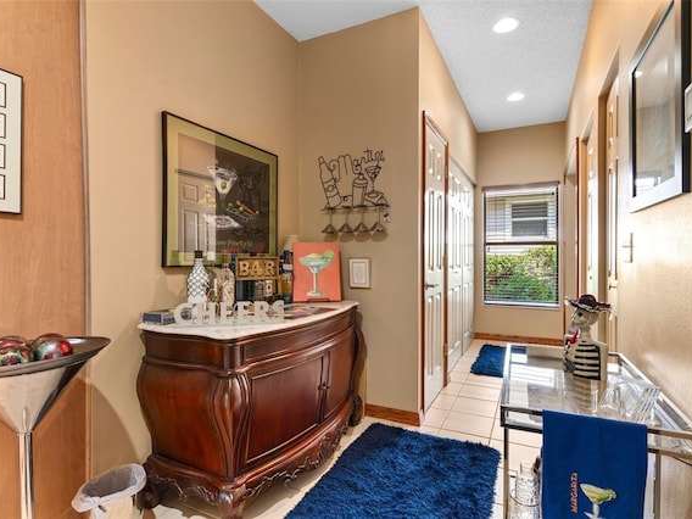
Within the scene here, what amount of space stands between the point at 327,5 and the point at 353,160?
110 cm

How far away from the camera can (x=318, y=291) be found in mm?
2710

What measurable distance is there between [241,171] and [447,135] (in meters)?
2.09

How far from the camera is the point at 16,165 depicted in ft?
4.67

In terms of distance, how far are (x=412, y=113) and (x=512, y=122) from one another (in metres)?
3.02

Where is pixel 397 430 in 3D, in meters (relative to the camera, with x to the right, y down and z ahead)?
(0.37, 1.21, 2.52)

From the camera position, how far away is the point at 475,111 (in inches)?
179

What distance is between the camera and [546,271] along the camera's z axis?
4.95 m

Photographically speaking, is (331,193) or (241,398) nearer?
(241,398)

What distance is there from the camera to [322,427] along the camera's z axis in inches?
84.3

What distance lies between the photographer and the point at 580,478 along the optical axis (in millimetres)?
987

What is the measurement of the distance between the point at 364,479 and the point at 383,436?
48cm

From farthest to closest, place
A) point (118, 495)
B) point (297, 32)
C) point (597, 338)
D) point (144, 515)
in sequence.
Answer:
1. point (297, 32)
2. point (597, 338)
3. point (144, 515)
4. point (118, 495)

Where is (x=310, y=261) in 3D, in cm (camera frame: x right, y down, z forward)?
(-27, 1, 272)

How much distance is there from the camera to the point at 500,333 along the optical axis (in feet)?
17.0

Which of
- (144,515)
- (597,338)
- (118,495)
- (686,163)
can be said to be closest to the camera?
(686,163)

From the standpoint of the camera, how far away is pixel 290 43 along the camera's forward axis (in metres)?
2.99

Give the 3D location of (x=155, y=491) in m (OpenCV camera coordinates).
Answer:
(-0.94, 1.14, 1.79)

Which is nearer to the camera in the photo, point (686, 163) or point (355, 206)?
point (686, 163)

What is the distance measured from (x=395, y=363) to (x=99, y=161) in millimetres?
2206

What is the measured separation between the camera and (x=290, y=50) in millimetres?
2989

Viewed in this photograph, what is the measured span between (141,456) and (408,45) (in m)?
3.10

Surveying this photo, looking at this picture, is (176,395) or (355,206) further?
(355,206)
